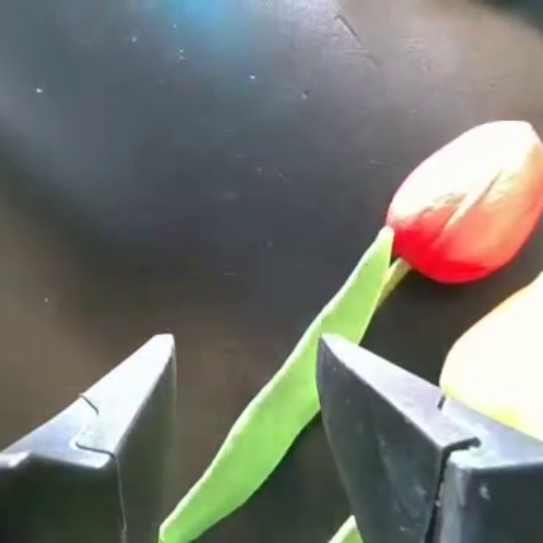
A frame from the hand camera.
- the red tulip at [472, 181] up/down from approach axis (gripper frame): 34 mm up.
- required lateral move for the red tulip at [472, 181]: Right.
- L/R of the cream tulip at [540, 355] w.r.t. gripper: Right.
